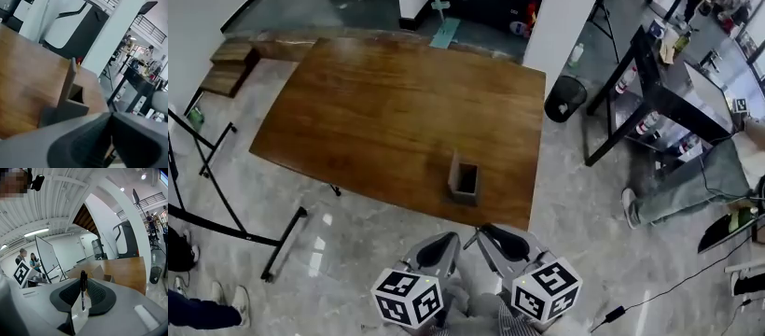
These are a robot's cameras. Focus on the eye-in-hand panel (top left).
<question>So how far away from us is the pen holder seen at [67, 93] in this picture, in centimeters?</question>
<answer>Somewhere near 20.7 cm.</answer>
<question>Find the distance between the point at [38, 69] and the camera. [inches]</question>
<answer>Roughly 17.8 in.</answer>
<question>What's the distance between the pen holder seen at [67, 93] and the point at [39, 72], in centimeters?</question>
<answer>roughly 28.0 cm</answer>
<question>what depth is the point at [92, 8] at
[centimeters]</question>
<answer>122.9 cm.</answer>
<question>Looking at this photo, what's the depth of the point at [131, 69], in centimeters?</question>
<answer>It's roughly 125.5 cm from the lens.</answer>
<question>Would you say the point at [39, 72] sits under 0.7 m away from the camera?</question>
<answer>yes</answer>
